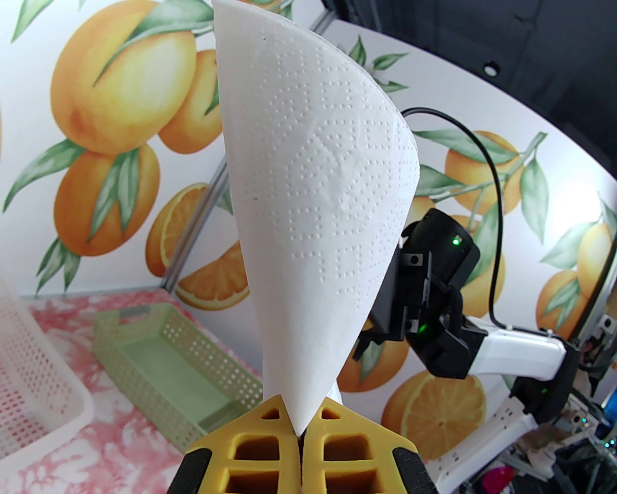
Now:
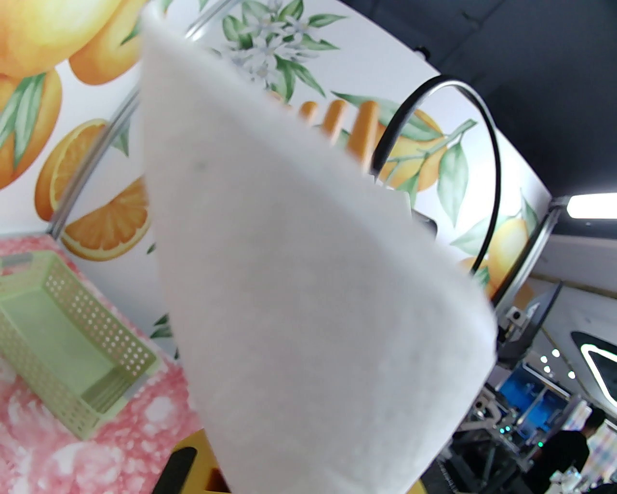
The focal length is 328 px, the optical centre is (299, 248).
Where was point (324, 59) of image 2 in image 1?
[396, 99]
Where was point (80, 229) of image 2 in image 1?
[194, 282]
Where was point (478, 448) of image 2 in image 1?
[585, 467]
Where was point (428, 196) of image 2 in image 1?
[514, 217]
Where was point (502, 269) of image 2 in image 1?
[592, 278]
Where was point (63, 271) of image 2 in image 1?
[180, 320]
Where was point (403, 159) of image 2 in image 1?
[486, 185]
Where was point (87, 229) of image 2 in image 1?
[200, 282]
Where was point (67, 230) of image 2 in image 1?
[181, 284]
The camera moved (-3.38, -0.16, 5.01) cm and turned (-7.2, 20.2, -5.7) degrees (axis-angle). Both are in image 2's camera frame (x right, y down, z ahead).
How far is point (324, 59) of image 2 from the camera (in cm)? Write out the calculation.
Match in image 1: (396, 99)
Lens distortion: too large to triangulate
Depth by eye ≈ 66.4 cm
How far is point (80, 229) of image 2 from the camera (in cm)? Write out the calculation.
Match in image 1: (194, 282)
Lens distortion: too large to triangulate
Depth by eye ≈ 67.8 cm
